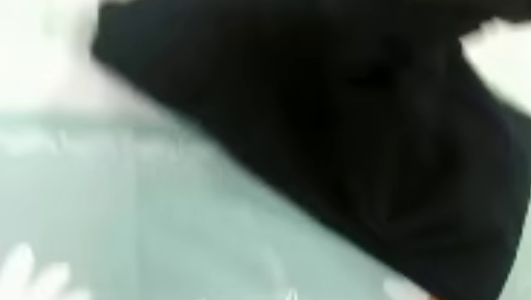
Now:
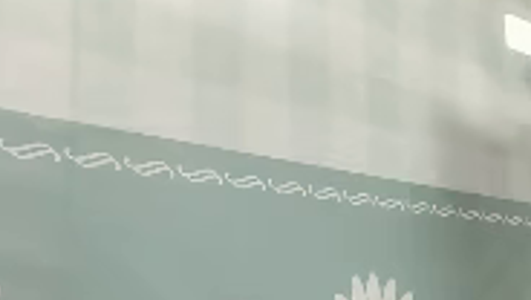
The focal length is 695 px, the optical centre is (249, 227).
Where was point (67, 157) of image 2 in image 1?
[127, 149]
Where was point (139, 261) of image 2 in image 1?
[199, 238]
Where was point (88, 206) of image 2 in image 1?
[148, 192]
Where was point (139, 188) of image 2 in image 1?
[195, 172]
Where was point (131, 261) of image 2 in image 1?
[191, 239]
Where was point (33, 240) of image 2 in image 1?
[100, 227]
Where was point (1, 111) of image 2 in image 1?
[64, 113]
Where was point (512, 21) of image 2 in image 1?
out of view
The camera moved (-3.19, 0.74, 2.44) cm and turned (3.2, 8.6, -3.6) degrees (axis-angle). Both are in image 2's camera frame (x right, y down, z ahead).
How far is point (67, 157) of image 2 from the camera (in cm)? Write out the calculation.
In image 1: (127, 149)
Lens distortion: small
Without the rotation = (127, 149) rotated by (-3.2, -8.6, 3.6) degrees = (21, 175)
Shift in x = 21 - 67 = -46 px
Pixels from centre = 21 - 249 = -228 px
Depth = (focal length * move right - pixels from centre * move ahead) / shift = (695 * (-3.19) - (-228) * 2.44) / (-46) = (-2217.05 - (-556.32)) / (-46) = -1660.73 / (-46) = 36.1 cm
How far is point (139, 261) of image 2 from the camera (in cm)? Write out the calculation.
In image 1: (199, 238)
Lens distortion: small
Without the rotation = (199, 238) rotated by (-3.2, -8.6, 3.6) degrees = (90, 271)
Shift in x = 90 - 139 = -49 px
Pixels from centre = 90 - 249 = -159 px
Depth = (focal length * move right - pixels from centre * move ahead) / shift = (695 * (-3.19) - (-159) * 2.44) / (-49) = (-2217.05 - (-387.96)) / (-49) = -1829.09 / (-49) = 37.3 cm
